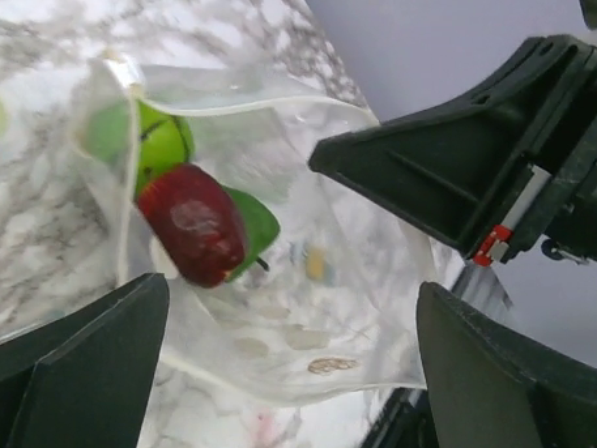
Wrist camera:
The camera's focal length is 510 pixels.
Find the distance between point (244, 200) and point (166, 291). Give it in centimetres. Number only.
23.4

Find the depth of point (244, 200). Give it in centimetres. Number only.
38.6

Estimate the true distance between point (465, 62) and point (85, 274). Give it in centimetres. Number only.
51.5

